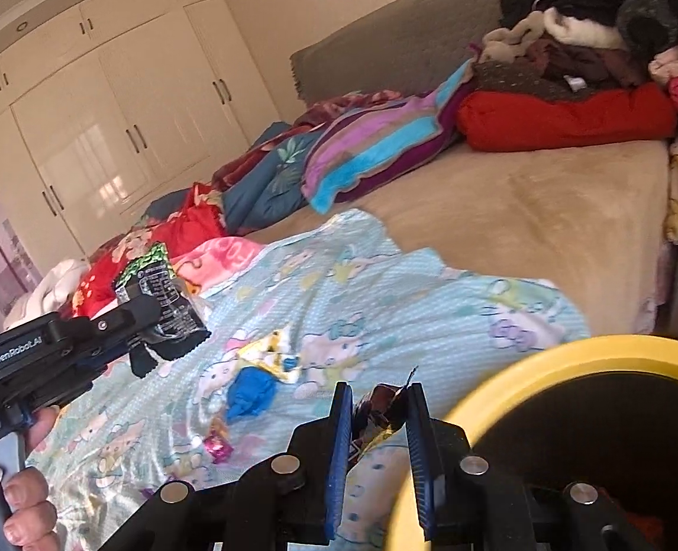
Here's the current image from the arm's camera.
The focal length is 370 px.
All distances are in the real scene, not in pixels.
Between the point at x=661, y=502 and the point at x=570, y=125, the distance is 67.5 cm.
The depth of the point at x=570, y=125 is 57.9 cm.
The real-world distance between the point at x=463, y=323 and the point at x=113, y=448 is approximately 49.7 cm.
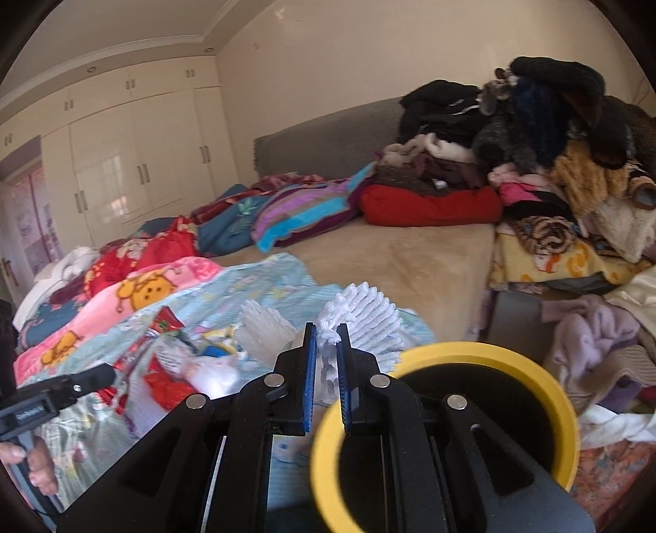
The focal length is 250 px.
Between the point at x=206, y=99 and the point at x=273, y=456, the distance is 345.2 cm.
The depth of the point at x=223, y=214 is 97.2 cm.
The real-world distance between the point at x=128, y=320 and the point at x=390, y=457 is approximately 74.1 cm.
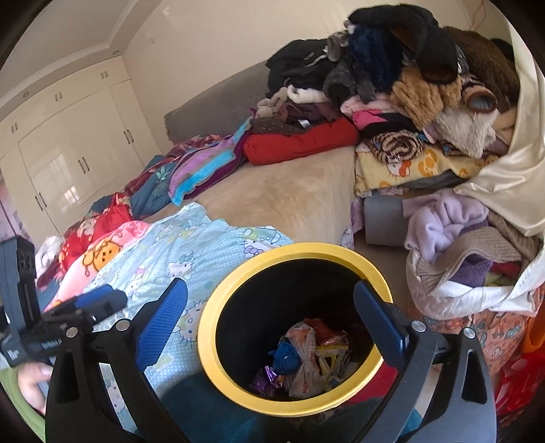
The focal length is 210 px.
Between the point at x=411, y=88 and the point at x=262, y=206, the distance is 63.5 cm.
The depth of the point at x=278, y=390 is 32.1 cm.
The real-world distance between the point at x=278, y=390 and the point at x=271, y=241 is approximately 33.0 cm.
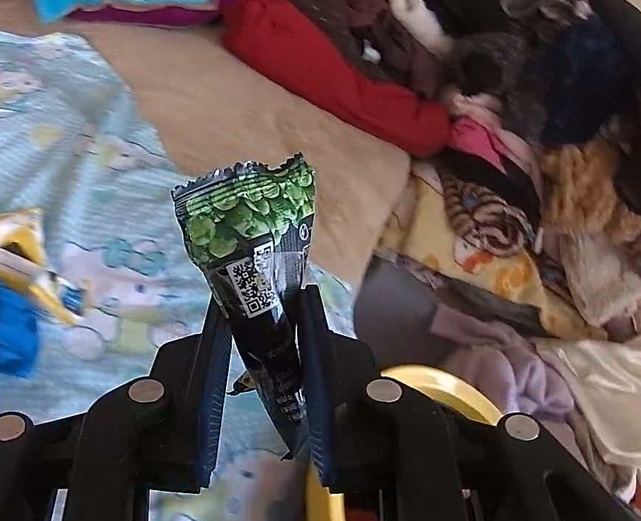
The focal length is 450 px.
Between the point at x=101, y=269 and the point at x=531, y=27, the distance is 102.7 cm.
The depth of the point at x=394, y=4 is 84.9 cm.
The real-world distance between the point at x=543, y=392 and the point at x=59, y=84 is approximately 87.1 cm.
